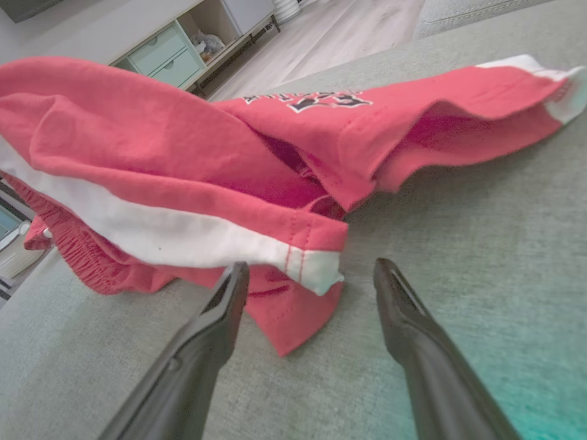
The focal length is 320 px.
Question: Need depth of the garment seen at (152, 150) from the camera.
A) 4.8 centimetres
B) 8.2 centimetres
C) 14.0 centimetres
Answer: C

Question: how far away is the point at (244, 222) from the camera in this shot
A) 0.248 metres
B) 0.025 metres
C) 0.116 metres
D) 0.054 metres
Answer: C

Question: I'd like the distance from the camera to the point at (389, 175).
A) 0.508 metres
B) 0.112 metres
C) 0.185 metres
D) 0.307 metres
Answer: B

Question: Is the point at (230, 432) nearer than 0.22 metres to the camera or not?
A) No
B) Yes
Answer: B

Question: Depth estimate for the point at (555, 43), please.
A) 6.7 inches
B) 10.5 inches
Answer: A

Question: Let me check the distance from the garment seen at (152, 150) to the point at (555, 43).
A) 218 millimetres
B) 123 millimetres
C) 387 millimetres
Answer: A

